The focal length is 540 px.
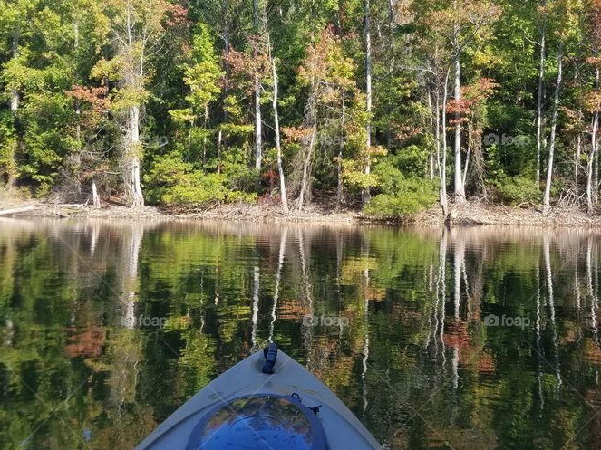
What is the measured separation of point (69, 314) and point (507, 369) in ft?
23.4

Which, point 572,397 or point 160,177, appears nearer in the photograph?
point 572,397

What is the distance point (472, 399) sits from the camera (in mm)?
6195

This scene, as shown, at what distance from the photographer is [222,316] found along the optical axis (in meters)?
9.47

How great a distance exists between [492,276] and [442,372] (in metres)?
7.14

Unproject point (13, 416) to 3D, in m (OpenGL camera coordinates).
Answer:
(-2.91, -1.94, -5.68)

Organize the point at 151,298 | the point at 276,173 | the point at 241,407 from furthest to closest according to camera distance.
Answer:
the point at 276,173, the point at 151,298, the point at 241,407

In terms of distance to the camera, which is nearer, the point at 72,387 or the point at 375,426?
the point at 375,426

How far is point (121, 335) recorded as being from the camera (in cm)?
839

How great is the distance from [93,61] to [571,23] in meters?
28.0

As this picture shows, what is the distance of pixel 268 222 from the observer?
28811 millimetres

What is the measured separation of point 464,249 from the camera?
1865 cm

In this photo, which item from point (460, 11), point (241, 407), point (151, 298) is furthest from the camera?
point (460, 11)

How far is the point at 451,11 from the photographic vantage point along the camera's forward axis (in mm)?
26733

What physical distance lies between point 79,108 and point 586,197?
30.2 m

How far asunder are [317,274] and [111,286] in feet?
15.7

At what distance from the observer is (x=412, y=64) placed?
29.8m

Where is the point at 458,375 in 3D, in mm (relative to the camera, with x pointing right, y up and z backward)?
(1991, -1888, -6949)

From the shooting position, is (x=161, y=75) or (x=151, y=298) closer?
(x=151, y=298)

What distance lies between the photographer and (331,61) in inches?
1143

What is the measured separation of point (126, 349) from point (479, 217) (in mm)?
23763

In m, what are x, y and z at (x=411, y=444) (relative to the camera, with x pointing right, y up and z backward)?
(1.04, -2.03, -5.17)

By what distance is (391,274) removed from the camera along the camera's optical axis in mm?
13698
